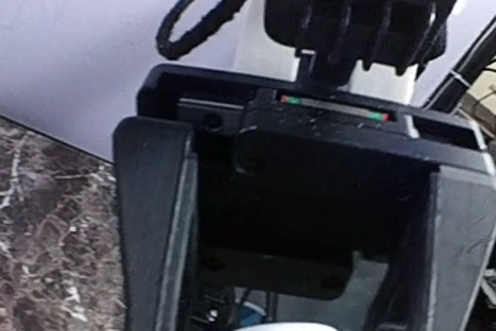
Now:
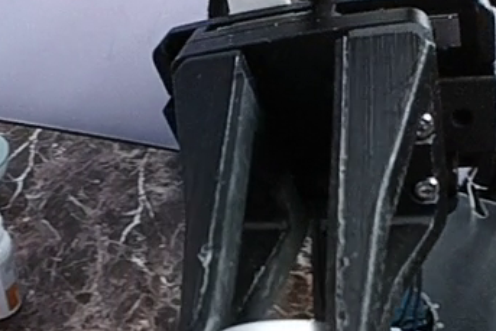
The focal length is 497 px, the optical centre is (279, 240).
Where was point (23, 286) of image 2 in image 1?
out of view
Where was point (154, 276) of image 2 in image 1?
[16, 264]
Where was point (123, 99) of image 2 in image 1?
[12, 74]
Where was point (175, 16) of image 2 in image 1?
[84, 6]
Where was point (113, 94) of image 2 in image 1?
[4, 67]
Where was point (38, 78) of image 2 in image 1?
out of view
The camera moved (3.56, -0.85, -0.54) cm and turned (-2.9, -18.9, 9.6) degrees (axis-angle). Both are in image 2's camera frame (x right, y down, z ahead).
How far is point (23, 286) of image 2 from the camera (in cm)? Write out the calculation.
Same point in image 1: out of view, so can't triangulate
Depth by eye: about 46.2 cm
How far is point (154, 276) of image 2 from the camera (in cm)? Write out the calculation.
Same point in image 1: (16, 264)
Lens distortion: too large to triangulate
Depth by eye: about 51.8 cm
